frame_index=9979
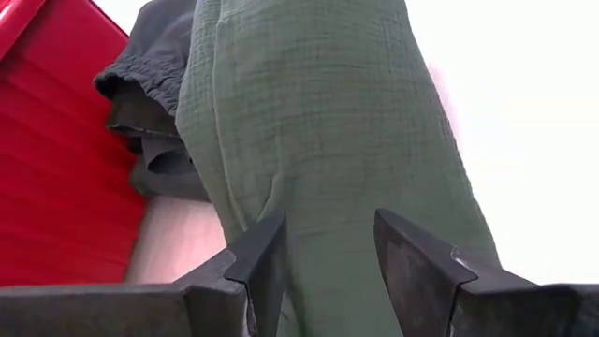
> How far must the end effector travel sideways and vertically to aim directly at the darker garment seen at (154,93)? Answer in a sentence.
133 millimeters to the left and 30 millimeters up should do it.
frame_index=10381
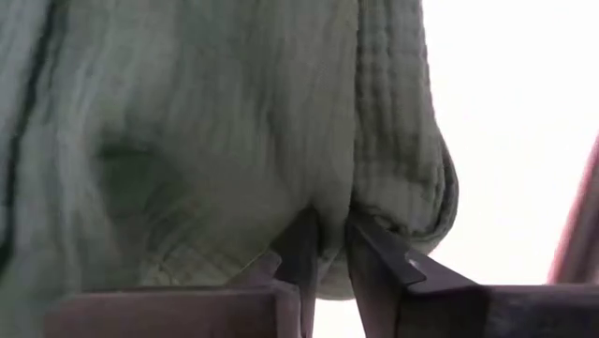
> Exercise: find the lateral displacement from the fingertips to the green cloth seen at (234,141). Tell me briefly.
Close to 34 millimeters to the left.
